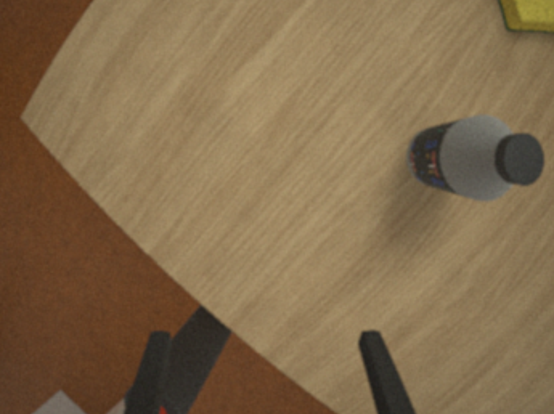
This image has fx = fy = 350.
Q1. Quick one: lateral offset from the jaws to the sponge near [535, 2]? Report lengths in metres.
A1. Looks like 0.301 metres to the right.

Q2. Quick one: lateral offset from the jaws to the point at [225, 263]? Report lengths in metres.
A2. Looks like 0.027 metres to the left.

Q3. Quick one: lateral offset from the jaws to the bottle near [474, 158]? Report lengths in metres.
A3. Looks like 0.137 metres to the right.

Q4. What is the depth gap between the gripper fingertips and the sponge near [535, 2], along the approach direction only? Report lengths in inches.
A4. 9.0 inches from the fingertips.

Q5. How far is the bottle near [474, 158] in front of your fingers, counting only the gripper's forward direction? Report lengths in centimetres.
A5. 10.0 centimetres forward.

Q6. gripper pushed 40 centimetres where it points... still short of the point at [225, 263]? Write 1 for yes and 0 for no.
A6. 0

